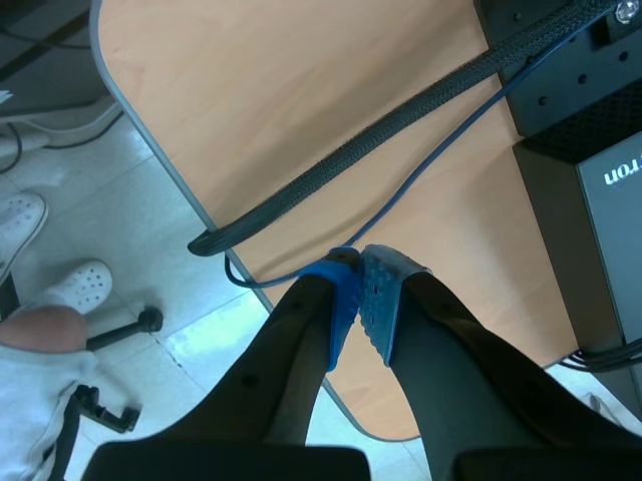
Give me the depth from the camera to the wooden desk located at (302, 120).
283 millimeters
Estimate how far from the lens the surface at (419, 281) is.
102 millimeters
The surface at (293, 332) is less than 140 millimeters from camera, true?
yes
